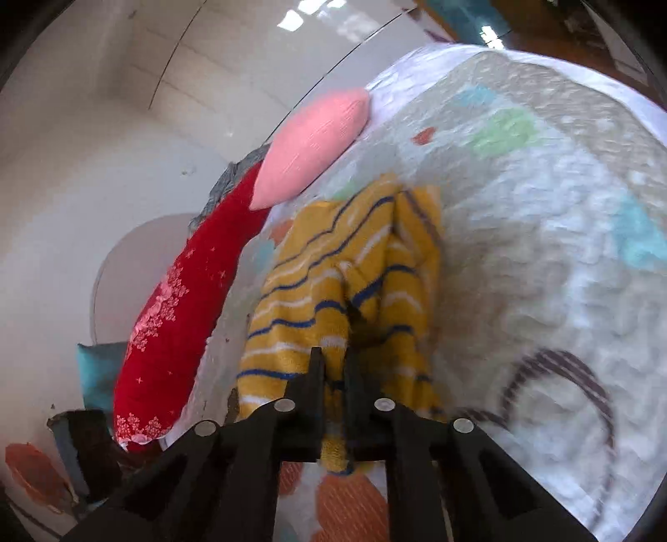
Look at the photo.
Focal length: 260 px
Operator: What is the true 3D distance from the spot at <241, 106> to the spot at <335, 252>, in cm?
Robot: 233.1cm
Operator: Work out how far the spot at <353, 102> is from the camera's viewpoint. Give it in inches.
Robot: 17.2in
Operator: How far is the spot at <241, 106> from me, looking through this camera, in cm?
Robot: 172.9cm
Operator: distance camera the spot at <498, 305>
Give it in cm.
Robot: 13.0cm
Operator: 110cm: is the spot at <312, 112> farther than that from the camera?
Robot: Nope
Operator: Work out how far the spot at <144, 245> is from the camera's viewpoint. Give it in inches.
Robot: 56.0in
